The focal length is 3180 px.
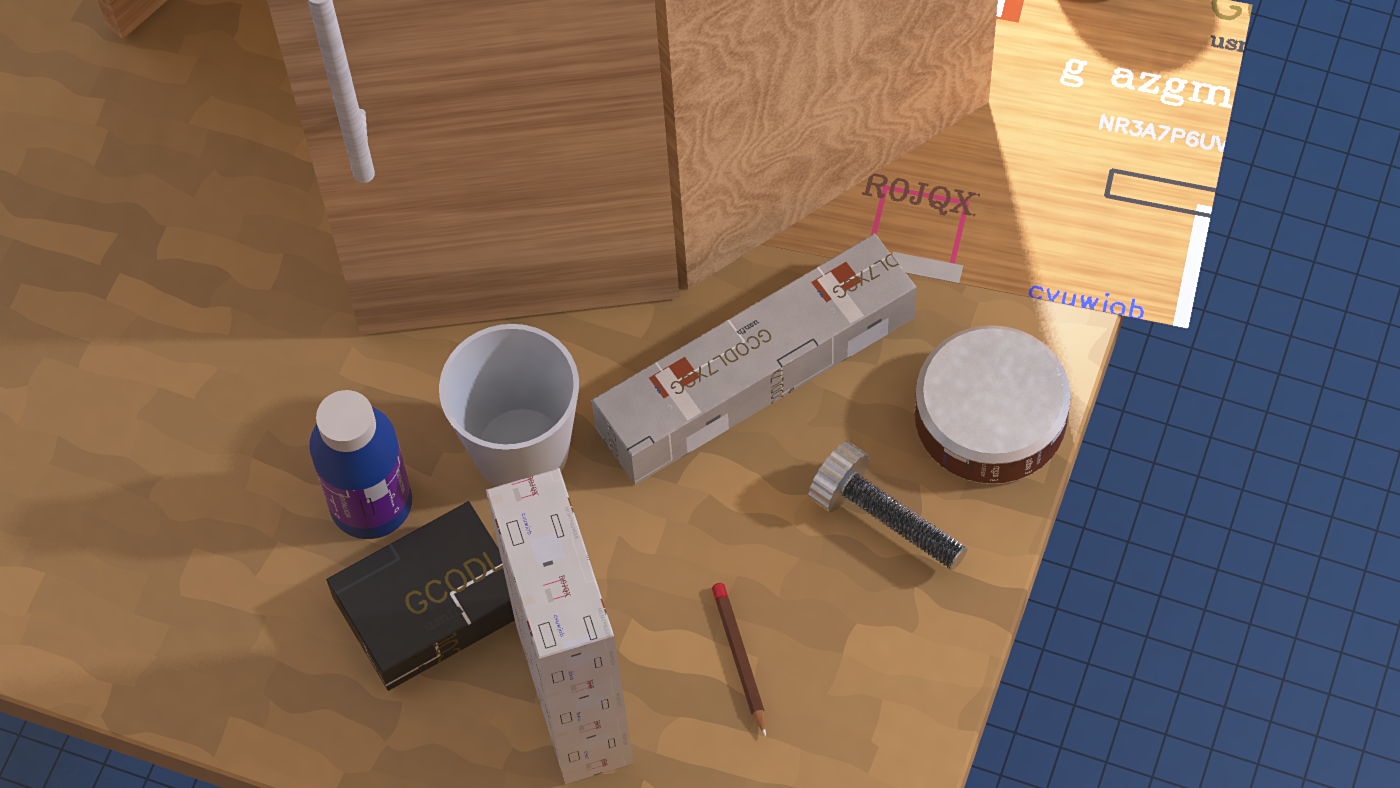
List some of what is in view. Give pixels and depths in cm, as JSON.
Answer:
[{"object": "can", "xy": [992, 404], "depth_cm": 174.3}, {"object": "box", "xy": [425, 595], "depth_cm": 171.1}]

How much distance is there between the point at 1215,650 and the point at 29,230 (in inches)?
43.35

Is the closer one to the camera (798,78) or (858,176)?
(798,78)

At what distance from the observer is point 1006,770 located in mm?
2504

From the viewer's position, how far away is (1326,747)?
98.54 inches

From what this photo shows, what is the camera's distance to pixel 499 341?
1.732m

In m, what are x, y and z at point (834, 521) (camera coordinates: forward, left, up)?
(1.753, -0.074, -0.070)

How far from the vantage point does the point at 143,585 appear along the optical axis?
5.742ft

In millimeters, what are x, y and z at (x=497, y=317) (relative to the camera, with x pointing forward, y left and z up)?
(1811, 116, 44)

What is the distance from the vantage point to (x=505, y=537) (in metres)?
1.557

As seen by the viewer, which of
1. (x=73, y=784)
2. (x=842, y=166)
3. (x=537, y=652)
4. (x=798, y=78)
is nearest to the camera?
(x=537, y=652)

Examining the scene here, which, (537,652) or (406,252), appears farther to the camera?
(406,252)

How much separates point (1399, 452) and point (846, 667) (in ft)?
3.390

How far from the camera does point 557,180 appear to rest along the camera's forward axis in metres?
1.683

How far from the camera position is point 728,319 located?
1.768 meters

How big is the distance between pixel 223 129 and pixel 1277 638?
41.71 inches

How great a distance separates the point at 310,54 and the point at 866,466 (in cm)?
40.4

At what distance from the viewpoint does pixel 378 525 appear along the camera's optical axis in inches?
68.66
